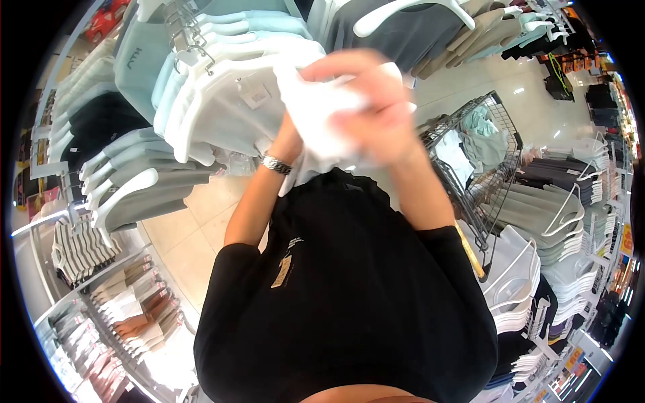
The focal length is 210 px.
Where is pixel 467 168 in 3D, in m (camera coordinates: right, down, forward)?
(0.701, -0.212, 0.876)

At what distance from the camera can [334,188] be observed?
41.9 centimetres

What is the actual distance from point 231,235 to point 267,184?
0.401 feet

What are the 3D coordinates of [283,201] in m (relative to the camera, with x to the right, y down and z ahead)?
(-0.117, -0.023, 0.511)

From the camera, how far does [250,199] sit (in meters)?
0.362

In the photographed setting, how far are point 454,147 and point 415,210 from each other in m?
0.781

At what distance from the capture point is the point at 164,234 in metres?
1.359

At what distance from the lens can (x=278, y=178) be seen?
37.7 cm

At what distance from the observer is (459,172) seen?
84.5cm

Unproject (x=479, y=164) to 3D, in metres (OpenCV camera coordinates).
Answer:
(0.803, -0.244, 0.890)

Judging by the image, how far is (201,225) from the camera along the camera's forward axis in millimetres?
1410

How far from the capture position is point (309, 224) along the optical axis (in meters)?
0.325

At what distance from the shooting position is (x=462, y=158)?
2.803ft

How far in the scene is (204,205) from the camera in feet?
4.647
